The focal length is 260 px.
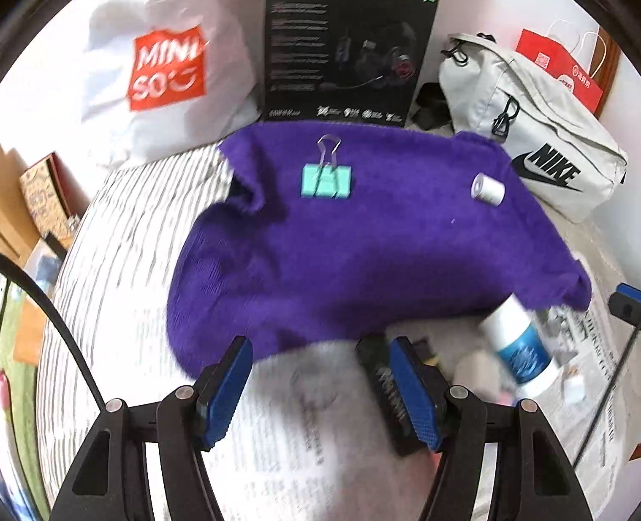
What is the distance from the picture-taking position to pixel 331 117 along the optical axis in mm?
327

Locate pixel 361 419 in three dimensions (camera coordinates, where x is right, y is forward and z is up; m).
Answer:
(0.025, 0.132, -0.094)

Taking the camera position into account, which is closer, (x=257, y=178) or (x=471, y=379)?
(x=471, y=379)

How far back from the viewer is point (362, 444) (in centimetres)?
12.3

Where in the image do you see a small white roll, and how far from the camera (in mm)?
(488, 189), 235 mm

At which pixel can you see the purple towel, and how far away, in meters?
[368, 251], 0.197 meters

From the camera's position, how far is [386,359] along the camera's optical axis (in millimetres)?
144

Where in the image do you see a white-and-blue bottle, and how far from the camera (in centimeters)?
[520,348], 13.2 centimeters

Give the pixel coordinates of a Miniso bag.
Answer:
[165, 69]

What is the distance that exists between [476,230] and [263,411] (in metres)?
0.241

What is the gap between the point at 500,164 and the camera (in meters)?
0.267

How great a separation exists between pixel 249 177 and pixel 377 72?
0.782ft

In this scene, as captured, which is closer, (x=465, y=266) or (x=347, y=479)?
(x=347, y=479)

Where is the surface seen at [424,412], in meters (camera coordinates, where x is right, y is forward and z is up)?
(0.033, 0.068, -0.048)

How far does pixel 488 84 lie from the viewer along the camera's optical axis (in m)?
0.230

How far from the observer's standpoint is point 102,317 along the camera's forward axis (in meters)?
0.147

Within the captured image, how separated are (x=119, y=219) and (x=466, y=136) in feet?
1.430

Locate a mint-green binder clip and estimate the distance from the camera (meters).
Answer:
[326,180], 0.223 meters

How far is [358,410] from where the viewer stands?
0.135 meters

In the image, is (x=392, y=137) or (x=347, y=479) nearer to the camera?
(x=347, y=479)

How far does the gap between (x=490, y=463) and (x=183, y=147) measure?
425 millimetres

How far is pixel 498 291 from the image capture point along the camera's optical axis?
0.488 ft
